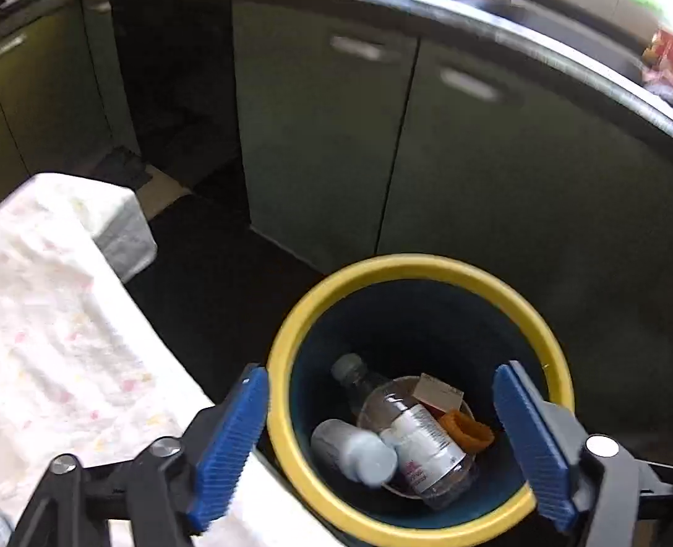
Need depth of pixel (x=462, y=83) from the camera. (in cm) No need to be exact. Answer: 45 cm.
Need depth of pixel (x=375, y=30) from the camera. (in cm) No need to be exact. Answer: 48 cm.
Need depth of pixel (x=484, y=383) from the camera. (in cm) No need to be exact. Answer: 35 cm.
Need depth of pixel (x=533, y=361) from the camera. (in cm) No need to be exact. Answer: 28 cm.
